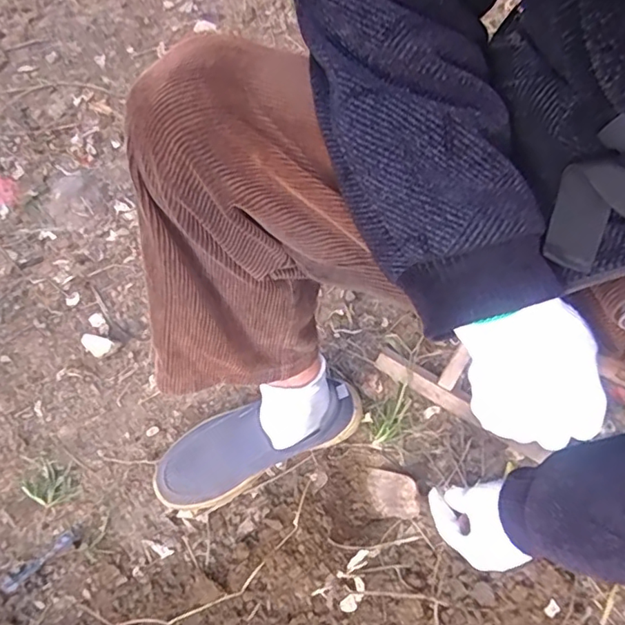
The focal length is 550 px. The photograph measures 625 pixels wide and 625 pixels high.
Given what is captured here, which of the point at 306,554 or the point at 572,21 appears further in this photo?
the point at 306,554

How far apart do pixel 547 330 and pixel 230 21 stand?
93.2cm

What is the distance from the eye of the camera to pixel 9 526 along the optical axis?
2.320 feet

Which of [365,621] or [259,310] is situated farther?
[365,621]

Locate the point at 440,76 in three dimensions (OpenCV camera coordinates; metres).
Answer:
(0.078, -0.144, 0.335)

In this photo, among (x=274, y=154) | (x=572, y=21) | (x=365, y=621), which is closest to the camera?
(x=572, y=21)

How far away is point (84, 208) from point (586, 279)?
769 millimetres

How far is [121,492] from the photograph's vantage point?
2.390 ft

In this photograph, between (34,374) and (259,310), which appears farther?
(34,374)

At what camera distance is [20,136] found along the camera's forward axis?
0.926 m

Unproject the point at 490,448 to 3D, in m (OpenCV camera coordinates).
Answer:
(0.246, 0.189, 0.762)

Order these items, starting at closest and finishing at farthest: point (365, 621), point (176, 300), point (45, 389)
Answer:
point (176, 300)
point (365, 621)
point (45, 389)

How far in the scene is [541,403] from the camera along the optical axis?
0.408 metres

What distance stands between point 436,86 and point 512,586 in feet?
2.007

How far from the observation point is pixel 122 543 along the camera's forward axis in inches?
27.67

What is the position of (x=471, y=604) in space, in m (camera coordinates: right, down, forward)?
(0.195, 0.359, 0.675)

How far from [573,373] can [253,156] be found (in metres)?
0.270

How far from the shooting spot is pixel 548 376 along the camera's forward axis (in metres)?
0.401

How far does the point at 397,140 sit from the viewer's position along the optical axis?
0.329 m

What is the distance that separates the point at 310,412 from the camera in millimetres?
653

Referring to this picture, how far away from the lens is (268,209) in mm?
367

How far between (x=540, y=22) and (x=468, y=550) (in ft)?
1.621

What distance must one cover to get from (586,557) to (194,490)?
42.7 centimetres
